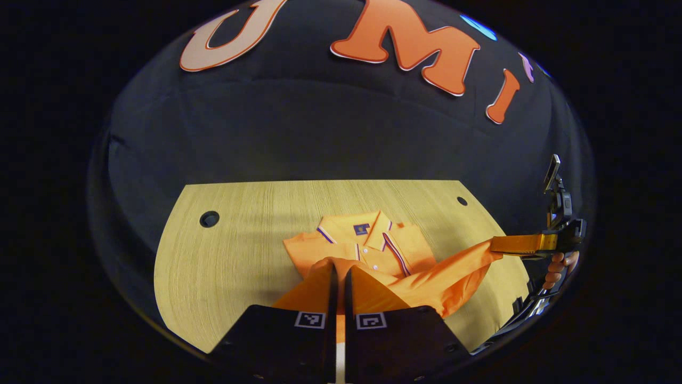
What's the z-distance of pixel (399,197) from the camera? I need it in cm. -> 52.2 cm.
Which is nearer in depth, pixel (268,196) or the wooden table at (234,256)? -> The wooden table at (234,256).
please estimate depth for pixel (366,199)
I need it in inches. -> 19.7 in.
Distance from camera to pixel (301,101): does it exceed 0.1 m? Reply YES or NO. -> YES.
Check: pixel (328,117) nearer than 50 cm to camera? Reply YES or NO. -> YES.
